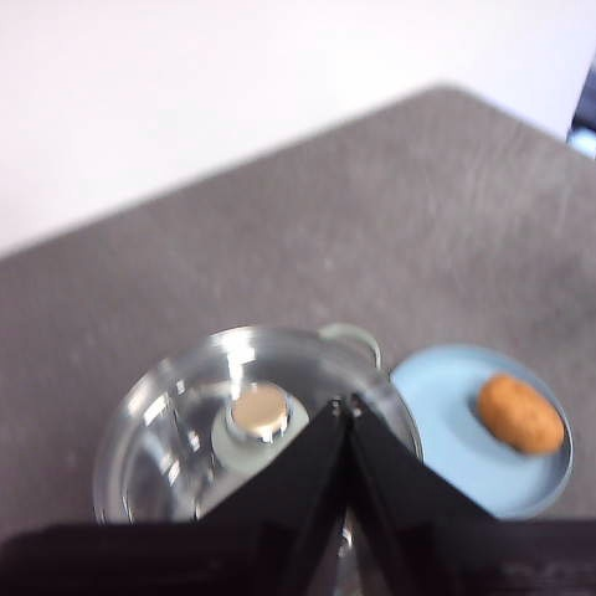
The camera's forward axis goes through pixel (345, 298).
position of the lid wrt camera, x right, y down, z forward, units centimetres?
(-13.2, 9.5, 47.5)
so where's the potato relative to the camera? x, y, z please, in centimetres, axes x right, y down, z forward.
(17.6, 11.6, 57.0)
